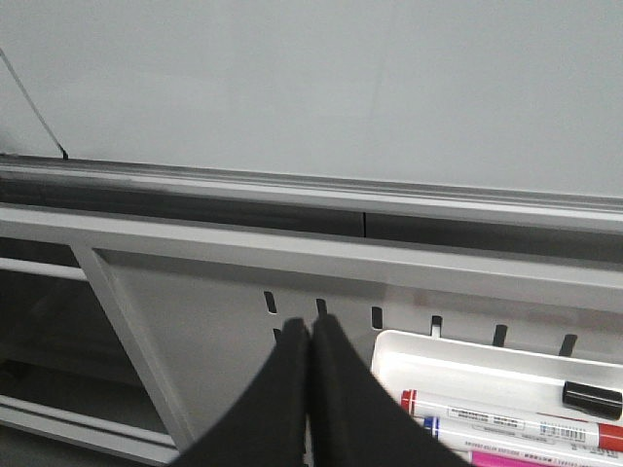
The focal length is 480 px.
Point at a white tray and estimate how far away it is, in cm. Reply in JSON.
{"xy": [467, 365], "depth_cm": 33.1}
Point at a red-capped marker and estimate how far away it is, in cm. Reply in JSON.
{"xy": [506, 419], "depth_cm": 29.6}
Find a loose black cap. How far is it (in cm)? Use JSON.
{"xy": [591, 397], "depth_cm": 30.0}
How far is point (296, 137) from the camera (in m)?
0.250
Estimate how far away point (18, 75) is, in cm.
27.2
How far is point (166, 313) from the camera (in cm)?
39.6
